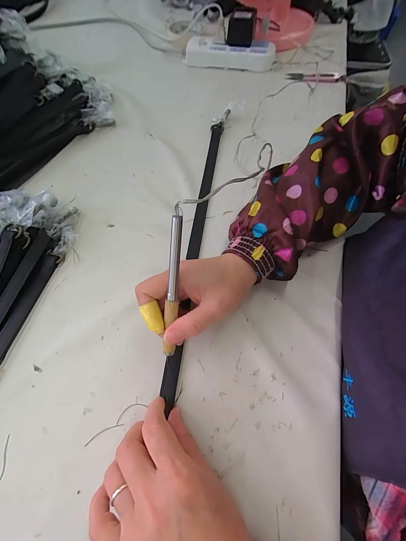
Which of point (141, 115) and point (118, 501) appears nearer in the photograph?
point (118, 501)

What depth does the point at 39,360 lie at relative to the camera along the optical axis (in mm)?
253

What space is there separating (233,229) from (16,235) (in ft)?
0.850

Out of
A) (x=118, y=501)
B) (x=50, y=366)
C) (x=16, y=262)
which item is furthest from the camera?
(x=16, y=262)

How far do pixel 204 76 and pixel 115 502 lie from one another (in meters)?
0.693

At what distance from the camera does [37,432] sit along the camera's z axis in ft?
0.741

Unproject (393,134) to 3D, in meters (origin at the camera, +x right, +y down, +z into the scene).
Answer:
(0.183, -0.131, 0.236)

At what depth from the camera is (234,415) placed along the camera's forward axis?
0.756ft

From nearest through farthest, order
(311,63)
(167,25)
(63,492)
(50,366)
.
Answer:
1. (63,492)
2. (50,366)
3. (311,63)
4. (167,25)

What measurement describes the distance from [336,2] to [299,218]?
2.358 ft

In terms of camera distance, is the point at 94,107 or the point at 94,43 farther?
the point at 94,43

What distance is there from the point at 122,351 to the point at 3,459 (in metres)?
0.129

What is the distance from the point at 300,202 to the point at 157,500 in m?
0.277

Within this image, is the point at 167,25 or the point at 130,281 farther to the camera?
the point at 167,25

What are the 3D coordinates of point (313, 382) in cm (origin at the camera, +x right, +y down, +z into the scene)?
(10.8, 10.9, 23.8)

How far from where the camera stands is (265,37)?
0.530 m

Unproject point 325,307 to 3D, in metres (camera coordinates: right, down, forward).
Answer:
(0.137, 0.041, 0.273)

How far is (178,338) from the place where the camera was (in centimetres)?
21.0

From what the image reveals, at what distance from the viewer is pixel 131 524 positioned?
0.157m

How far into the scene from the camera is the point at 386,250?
0.230 m

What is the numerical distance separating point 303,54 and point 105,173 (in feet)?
1.590

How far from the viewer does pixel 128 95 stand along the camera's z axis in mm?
494

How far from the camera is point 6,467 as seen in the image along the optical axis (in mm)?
214
